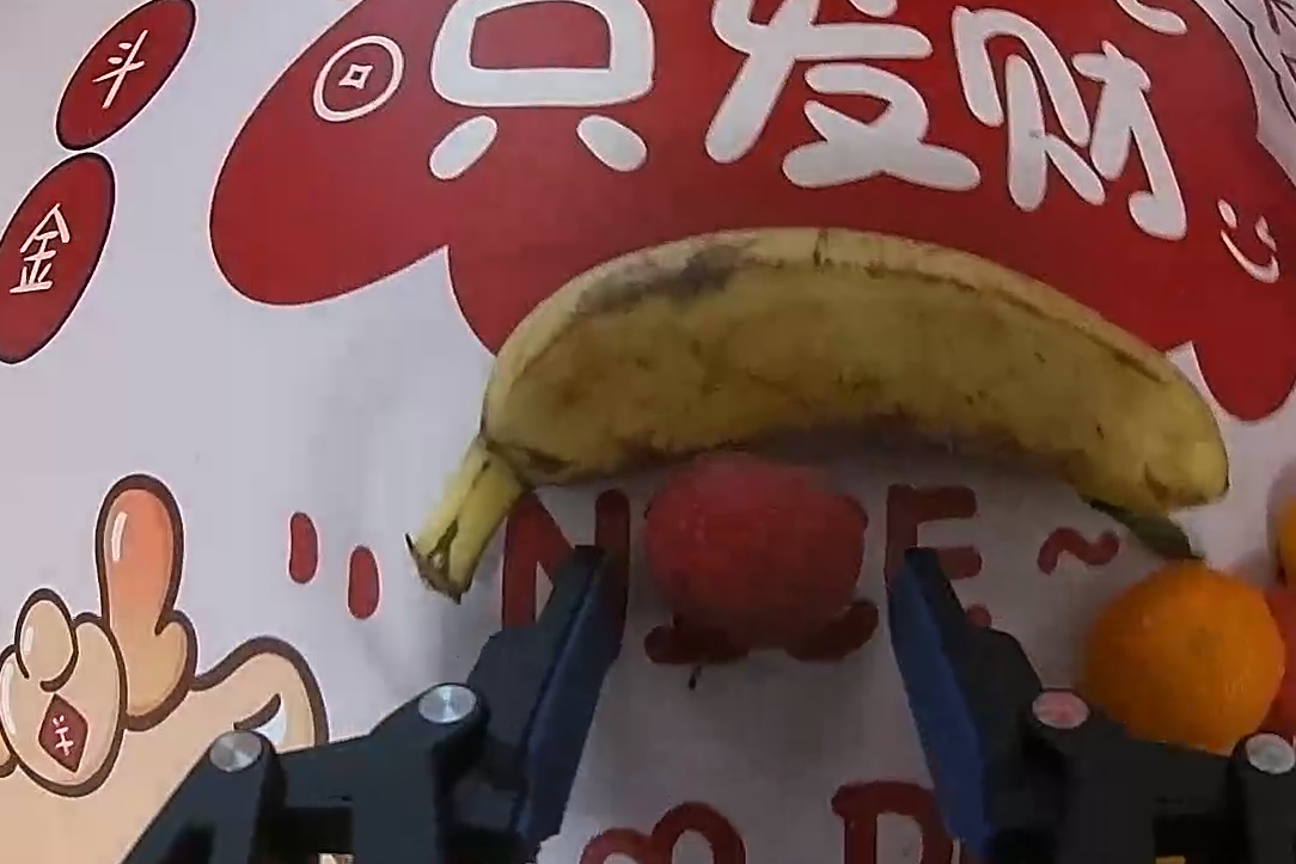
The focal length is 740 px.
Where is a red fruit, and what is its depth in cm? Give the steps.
Position in the image: (750, 546)
Opposite edges: (643, 527), (857, 577)
Span in pixels = sqrt((857 - 643)^2 + (577 - 527)^2) = 220 px
True span ≈ 3.5 cm
Distance from the camera = focal length * true span / span in pixels = 740 * 3.5 / 220 = 11.8 cm
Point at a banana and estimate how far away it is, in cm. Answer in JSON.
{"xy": [664, 353], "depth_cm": 11.1}
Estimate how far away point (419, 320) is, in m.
0.140
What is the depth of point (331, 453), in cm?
12.8
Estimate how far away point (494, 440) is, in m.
0.113
